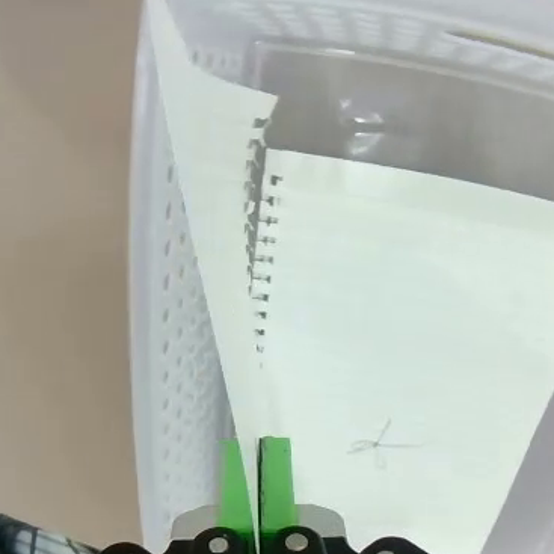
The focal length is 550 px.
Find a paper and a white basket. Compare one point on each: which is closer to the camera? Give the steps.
Paper: pixel (421, 326), depth ≈ 23.1 cm
White basket: pixel (485, 82), depth ≈ 18.2 cm
Comparison: 18.2 < 23.1
Closer to the camera: white basket
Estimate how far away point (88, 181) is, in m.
0.226
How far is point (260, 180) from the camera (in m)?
0.213
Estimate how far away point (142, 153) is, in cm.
14.3
